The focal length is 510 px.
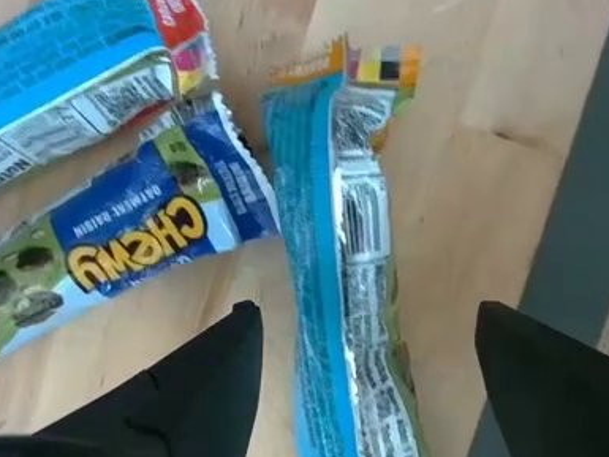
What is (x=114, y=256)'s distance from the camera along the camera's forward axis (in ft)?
0.410

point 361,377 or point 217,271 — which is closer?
point 361,377

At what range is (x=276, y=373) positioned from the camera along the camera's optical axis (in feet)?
0.472

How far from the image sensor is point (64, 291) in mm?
126

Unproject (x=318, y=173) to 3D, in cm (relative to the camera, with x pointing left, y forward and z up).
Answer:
(-0.3, 11.4, 1.2)

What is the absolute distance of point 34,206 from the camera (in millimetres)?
146

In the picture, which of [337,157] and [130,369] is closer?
[337,157]

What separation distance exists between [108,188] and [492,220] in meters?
0.099

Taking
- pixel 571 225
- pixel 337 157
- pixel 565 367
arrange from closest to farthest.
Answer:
pixel 565 367 < pixel 337 157 < pixel 571 225

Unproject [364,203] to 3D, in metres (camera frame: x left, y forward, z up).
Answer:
(-0.014, 0.116, 0.006)

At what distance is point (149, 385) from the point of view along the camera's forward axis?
69 millimetres

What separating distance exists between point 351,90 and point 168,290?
0.073 metres

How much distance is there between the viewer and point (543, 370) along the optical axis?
7.8 centimetres

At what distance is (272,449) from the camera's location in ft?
0.475

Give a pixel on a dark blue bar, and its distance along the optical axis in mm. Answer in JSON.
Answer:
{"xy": [35, 285], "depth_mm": 124}

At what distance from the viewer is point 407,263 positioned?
0.140 meters

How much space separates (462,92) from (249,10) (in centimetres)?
6.1

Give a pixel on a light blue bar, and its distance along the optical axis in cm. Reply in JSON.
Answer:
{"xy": [344, 293], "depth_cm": 11.6}
